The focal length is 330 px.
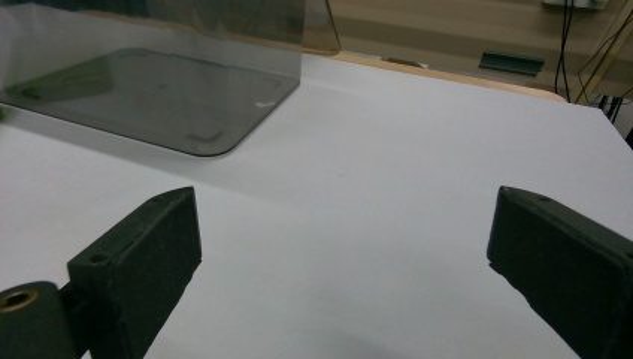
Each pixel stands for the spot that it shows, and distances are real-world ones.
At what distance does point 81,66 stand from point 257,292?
18.5 centimetres

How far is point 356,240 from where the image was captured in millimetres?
169

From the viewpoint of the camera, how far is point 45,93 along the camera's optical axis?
0.233m

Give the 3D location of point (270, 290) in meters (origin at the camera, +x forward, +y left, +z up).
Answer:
(0.143, 0.020, -0.049)

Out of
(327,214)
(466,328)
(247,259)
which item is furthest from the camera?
(327,214)

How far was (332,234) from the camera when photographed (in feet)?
0.562

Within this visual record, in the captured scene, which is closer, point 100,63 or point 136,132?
point 100,63

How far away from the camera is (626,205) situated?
0.206 m

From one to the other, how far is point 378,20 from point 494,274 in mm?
1321

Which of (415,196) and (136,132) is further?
(136,132)

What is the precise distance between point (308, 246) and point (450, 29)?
1.320 m

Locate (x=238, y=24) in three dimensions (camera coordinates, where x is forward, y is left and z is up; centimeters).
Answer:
(19.3, 4.6, 9.2)

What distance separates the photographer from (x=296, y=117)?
10.83 inches

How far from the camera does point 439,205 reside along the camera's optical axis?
0.639ft

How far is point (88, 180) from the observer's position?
0.193 meters

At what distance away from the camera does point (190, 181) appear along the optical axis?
19.8cm

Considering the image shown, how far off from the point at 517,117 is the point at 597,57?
3.910ft

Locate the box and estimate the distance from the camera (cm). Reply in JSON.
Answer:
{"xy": [150, 90], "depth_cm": 19.6}
